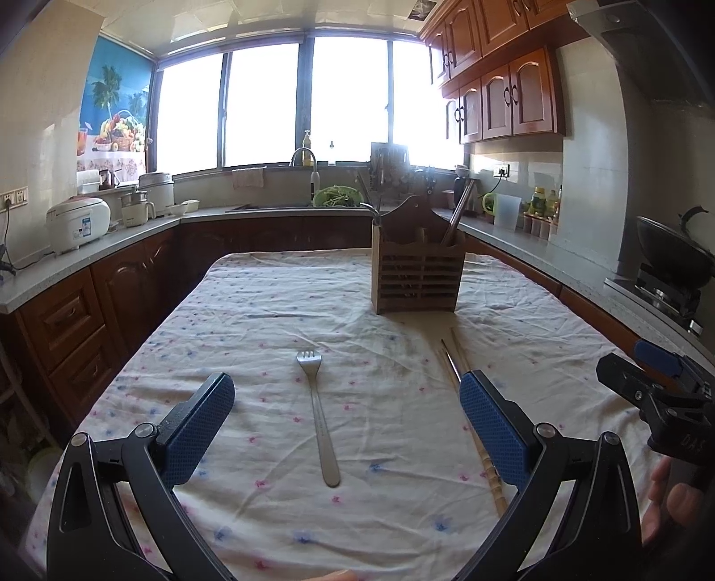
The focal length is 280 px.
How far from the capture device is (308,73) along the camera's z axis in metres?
1.61

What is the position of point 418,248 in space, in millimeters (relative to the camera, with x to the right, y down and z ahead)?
(112, -67, 401)

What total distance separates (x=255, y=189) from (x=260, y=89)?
2.878 feet

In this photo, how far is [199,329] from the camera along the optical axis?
1.221 feet

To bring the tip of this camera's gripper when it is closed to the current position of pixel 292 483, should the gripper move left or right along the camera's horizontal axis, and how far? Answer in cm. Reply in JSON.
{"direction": "left", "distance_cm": 3.9}

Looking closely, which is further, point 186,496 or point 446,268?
point 446,268

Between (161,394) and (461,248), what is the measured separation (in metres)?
0.46

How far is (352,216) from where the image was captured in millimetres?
1351

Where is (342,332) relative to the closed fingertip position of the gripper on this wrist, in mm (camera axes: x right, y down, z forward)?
(-2, 20, 251)

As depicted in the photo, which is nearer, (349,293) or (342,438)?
(342,438)

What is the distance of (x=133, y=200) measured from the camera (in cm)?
111.5

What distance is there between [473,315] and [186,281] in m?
1.51

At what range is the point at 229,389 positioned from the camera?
100mm

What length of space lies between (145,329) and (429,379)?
48.20 inches

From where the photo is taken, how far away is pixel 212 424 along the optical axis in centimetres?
8.3

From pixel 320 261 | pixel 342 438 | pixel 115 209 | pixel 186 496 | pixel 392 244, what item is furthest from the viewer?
pixel 115 209

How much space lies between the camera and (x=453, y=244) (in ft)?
1.42

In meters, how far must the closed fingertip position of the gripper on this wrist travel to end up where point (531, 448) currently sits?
0.09

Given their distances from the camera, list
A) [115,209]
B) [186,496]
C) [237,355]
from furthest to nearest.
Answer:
[115,209], [237,355], [186,496]

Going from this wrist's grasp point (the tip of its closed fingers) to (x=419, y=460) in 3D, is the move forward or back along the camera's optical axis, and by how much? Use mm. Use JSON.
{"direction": "forward", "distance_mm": 61}

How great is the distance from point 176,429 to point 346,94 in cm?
226.1

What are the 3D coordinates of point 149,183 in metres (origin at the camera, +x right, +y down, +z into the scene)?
(-1.240, -0.702, 1.340)

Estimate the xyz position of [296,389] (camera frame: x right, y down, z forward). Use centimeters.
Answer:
(-5.0, 10.0, 27.4)

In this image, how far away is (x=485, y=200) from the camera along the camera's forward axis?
42.79 inches

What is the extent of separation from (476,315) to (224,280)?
0.51 m

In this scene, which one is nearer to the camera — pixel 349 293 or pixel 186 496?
pixel 186 496

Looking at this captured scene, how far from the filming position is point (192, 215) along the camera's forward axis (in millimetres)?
1361
